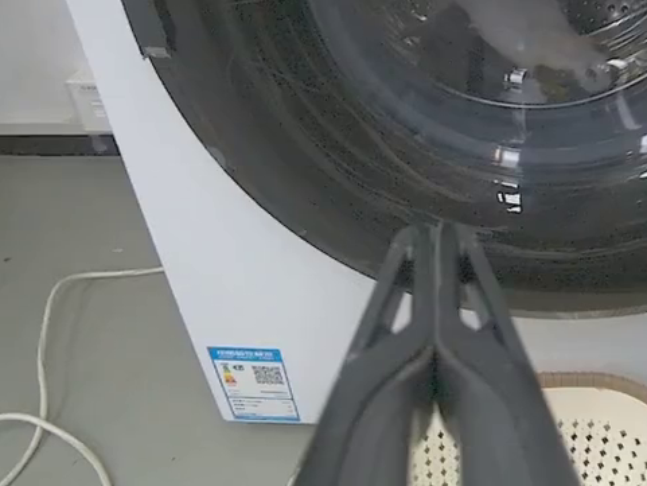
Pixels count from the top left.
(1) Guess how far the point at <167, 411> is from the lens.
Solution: About 77.6 centimetres
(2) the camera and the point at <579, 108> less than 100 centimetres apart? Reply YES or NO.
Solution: YES
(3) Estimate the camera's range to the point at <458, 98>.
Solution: About 45.2 centimetres
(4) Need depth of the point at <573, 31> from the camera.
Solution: About 41.1 centimetres
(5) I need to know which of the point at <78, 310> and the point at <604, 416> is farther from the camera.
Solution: The point at <78, 310>
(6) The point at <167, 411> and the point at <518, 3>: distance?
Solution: About 58.2 centimetres
